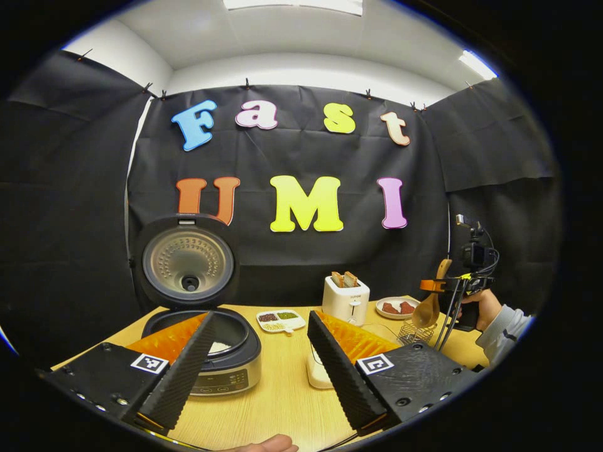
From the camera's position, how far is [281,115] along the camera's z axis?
87.4 centimetres

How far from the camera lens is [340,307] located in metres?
0.533

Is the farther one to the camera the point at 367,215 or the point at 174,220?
the point at 367,215

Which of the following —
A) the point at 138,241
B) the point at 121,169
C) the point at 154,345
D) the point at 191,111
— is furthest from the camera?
the point at 191,111

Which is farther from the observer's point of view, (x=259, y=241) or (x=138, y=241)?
(x=259, y=241)

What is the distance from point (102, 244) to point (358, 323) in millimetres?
1045

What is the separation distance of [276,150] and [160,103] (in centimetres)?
84.2

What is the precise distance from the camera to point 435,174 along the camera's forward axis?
87.6cm

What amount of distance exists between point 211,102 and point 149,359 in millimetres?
1203

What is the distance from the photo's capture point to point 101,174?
20.00 inches

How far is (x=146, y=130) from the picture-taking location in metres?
0.731

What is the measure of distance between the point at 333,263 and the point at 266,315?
38.5 centimetres

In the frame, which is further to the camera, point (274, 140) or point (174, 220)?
point (274, 140)

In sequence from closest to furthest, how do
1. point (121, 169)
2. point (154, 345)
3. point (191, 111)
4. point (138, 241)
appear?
point (154, 345)
point (138, 241)
point (121, 169)
point (191, 111)

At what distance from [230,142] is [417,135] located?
103.5 cm

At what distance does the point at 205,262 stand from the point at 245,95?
3.384 ft

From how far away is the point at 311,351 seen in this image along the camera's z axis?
0.409 metres

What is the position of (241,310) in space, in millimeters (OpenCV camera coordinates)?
(-219, 371, 683)

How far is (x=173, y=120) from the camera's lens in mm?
774

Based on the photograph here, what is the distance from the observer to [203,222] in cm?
32.6

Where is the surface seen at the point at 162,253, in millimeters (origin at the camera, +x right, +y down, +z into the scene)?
(-264, 63, 316)

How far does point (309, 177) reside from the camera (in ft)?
2.865

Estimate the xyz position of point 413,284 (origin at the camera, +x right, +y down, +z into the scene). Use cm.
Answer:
(57.1, 32.0, 85.3)
